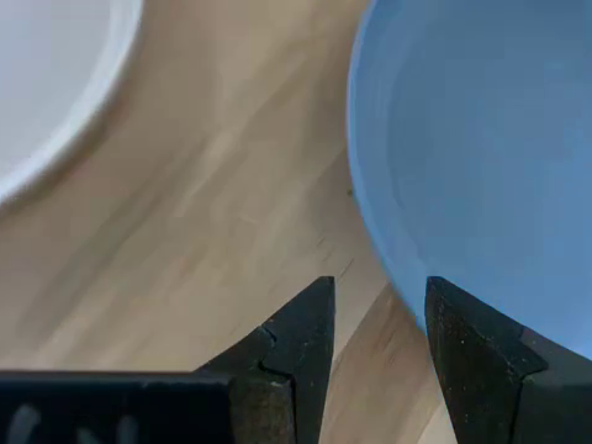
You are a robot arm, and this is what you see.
[request] How much more forward travel do the fingers need to be level with the round white shallow plate at (41, 49)? No need to be exact.
[reply] Roughly 4 centimetres ahead of the tips.
[request] What vertical jog, in the end effector's frame, puts the fingertips in line with the round white shallow plate at (41, 49)? No need to be exact.
[reply] Estimate: 6 centimetres up.
[request] distance left right from fingers to the round white shallow plate at (41, 49)? No need to be exact.
[reply] Just about 11 centimetres left.
